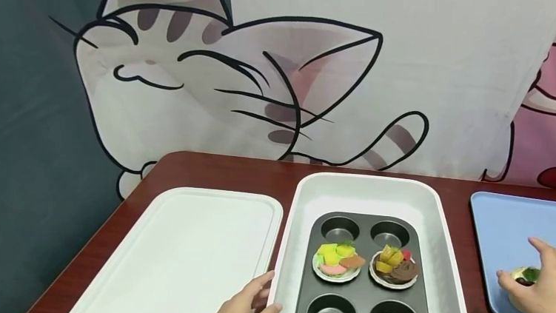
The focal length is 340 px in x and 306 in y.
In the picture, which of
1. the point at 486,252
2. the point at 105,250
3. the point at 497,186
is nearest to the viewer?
the point at 486,252

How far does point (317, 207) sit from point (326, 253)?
0.142 m

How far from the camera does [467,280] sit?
484 millimetres

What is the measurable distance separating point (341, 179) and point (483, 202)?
0.281 metres

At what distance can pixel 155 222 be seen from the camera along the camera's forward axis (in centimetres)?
59.2

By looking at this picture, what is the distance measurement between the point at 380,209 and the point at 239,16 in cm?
43.5

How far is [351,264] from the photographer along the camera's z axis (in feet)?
1.549

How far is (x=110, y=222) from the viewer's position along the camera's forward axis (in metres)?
0.653

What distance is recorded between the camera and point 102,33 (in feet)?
2.144

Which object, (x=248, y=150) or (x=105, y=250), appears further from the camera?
(x=248, y=150)

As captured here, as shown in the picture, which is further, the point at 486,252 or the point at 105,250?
the point at 105,250

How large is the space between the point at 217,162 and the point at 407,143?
419 millimetres

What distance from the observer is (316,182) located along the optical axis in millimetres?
635

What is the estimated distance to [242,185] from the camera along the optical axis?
2.428ft

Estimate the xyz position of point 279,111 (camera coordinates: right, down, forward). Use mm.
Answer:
(5, -98, 713)

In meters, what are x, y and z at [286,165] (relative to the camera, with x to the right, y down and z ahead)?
(0.021, 0.022, 0.806)

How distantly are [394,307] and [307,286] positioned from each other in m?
0.126

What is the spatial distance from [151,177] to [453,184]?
0.641 metres

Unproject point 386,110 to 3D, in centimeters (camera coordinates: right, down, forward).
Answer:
(20.7, -9.7, 65.2)

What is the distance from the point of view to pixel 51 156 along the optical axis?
53.4cm

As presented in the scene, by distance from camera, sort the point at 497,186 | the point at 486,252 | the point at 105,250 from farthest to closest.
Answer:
the point at 497,186, the point at 105,250, the point at 486,252

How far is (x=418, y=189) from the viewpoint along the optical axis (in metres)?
0.613
